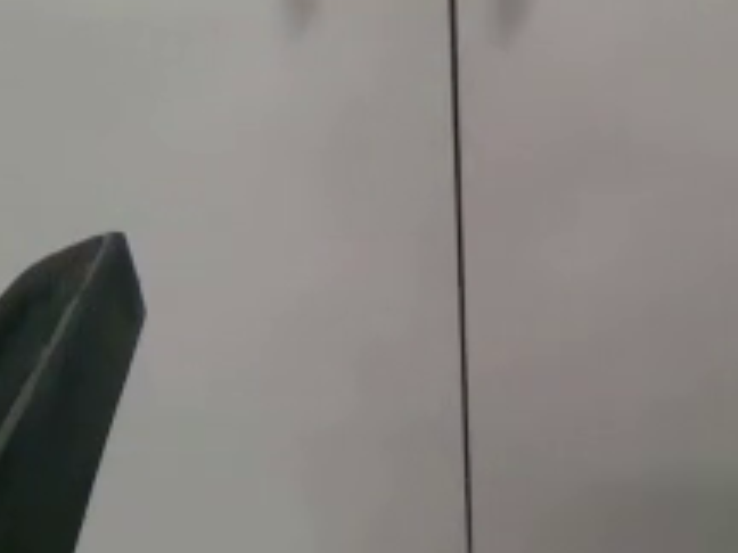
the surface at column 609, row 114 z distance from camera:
45.9 cm
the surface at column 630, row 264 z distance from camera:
51.2 cm
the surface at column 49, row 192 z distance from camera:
52.7 cm
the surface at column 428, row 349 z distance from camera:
56.9 cm
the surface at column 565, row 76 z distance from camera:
45.0 cm
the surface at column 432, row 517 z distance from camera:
66.7 cm
